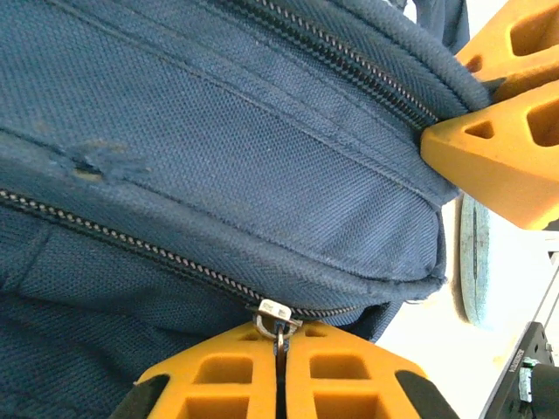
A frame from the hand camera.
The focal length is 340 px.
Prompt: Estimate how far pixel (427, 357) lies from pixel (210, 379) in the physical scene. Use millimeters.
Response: Close to 280 millimeters.

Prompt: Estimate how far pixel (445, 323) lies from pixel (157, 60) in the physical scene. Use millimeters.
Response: Close to 341 millimeters.

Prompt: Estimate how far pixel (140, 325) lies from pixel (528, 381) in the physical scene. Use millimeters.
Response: Close to 464 millimeters.

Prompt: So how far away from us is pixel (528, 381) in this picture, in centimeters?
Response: I'd say 37.8 centimeters.

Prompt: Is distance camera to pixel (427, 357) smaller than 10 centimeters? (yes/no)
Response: no

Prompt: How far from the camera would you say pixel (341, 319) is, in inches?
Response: 3.6 inches from the camera.

